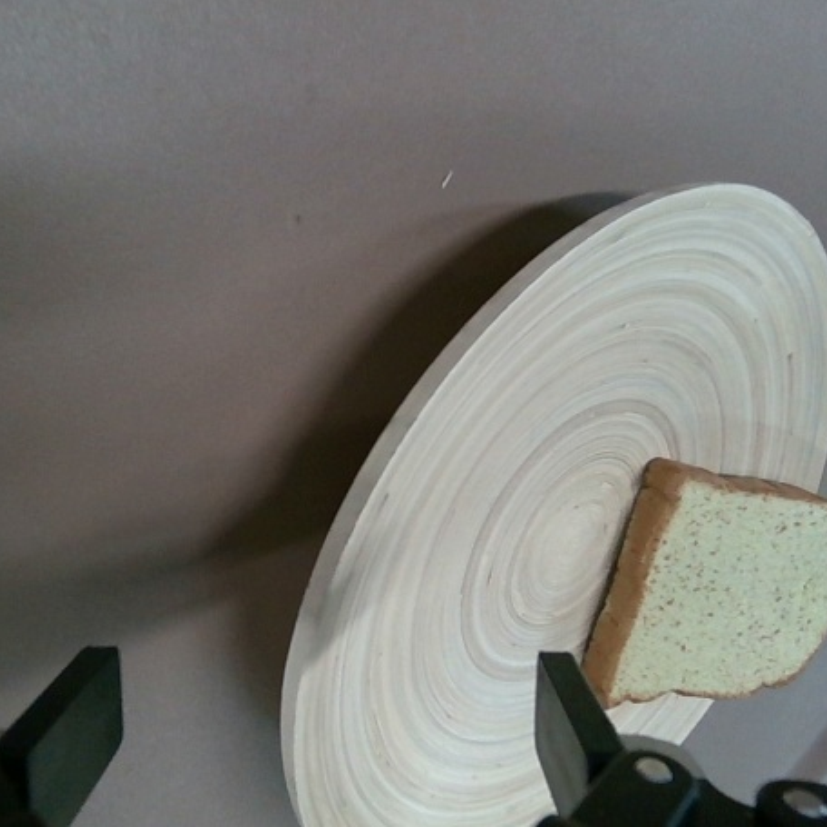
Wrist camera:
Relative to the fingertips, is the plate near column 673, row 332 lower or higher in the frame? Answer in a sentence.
In the frame, the plate near column 673, row 332 appears higher than the fingertips.
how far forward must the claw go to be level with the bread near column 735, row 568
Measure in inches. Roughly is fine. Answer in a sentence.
Counting only the direction the gripper points, the bread near column 735, row 568 is ahead of the jaw tips by 6 inches.
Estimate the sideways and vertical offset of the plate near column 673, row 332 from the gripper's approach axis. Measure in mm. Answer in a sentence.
In the end effector's frame, pointing the fingers straight at the plate near column 673, row 332 calls for a shift of 124 millimeters to the right and 78 millimeters up.
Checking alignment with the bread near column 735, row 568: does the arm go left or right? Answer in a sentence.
Relative to my fingers, the bread near column 735, row 568 is on my right.
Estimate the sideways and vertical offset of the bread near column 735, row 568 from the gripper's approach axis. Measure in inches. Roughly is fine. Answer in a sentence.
The alignment correction needed for the bread near column 735, row 568 in gripper coordinates is 7 inches to the right and 1 inch down.
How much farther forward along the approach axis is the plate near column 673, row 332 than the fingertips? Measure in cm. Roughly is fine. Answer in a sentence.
The approach depth from the fingertips to the plate near column 673, row 332 is about 11 centimeters.
